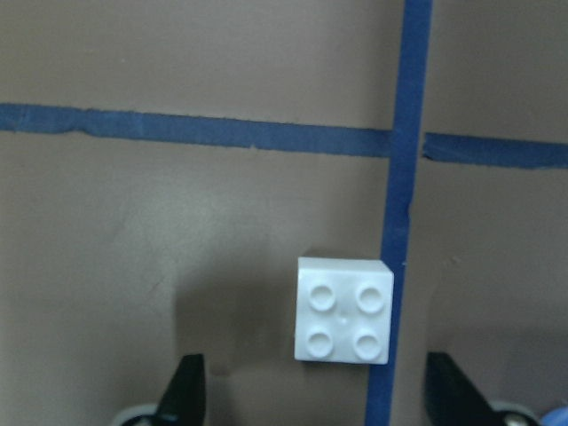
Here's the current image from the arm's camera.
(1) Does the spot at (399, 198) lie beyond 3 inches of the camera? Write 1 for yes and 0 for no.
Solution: 1
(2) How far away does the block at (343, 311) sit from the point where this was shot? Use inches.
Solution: 5.7 inches
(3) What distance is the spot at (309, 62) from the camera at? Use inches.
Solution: 5.8 inches
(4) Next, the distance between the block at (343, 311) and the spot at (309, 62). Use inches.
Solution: 3.5 inches
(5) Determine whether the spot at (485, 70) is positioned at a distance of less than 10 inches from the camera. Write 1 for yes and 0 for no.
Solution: 1
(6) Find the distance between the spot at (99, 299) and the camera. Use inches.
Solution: 6.5 inches
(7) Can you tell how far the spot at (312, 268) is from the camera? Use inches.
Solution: 5.7 inches
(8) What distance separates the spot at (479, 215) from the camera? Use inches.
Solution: 6.1 inches
